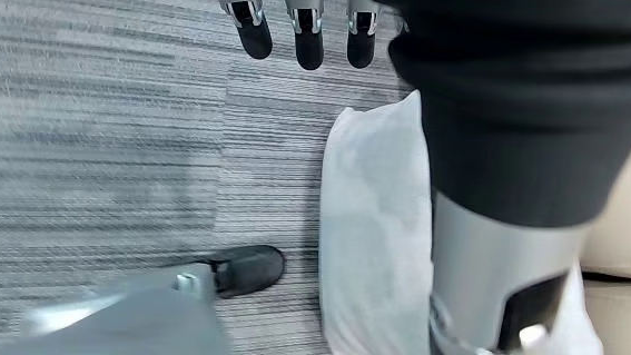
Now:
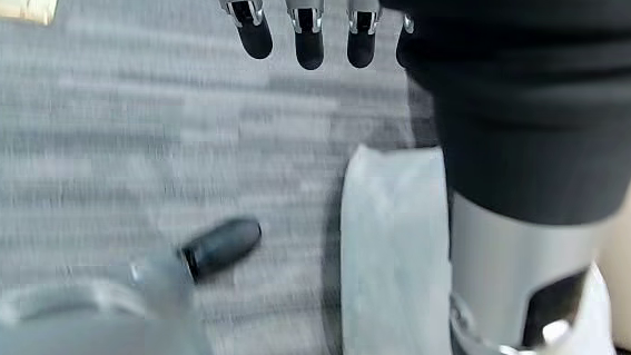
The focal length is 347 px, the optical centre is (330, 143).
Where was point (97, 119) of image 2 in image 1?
[91, 68]
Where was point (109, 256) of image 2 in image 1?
[93, 194]
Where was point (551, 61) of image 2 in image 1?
on the gripper
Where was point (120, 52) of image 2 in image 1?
[117, 11]
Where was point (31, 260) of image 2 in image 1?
[18, 193]
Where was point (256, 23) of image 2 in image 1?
on the gripper
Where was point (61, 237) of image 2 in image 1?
[48, 173]
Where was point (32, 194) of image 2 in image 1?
[24, 132]
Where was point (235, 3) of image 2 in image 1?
on the gripper
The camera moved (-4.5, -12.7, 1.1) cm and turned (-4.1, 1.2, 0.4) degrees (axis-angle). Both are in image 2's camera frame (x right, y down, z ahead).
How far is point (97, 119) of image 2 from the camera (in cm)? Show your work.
In image 1: (91, 68)
Lens distortion: small
With the camera's turn undone = (91, 68) rotated by (4.1, -1.2, -0.4) degrees = (75, 42)
Disparity in y = 42 - 119 = -77 px
Pixels from centre = 42 - 143 = -101 px
Depth = (focal length * move down - pixels from centre * move ahead) / disparity = (347 * (-12.7) - (-101) * 1.1) / (-77) = (-4406.9 - (-111.1)) / (-77) = -4295.8 / (-77) = 55.8 cm
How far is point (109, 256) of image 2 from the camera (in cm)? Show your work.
In image 1: (93, 194)
Lens distortion: small
With the camera's turn undone = (93, 194) rotated by (4.1, -1.2, -0.4) degrees = (84, 171)
Disparity in y = 171 - 256 = -85 px
Pixels from centre = 171 - 143 = 28 px
Depth = (focal length * move down - pixels from centre * move ahead) / disparity = (347 * (-12.7) - 28 * 1.1) / (-85) = (-4406.9 - 30.8) / (-85) = -4437.7 / (-85) = 52.2 cm
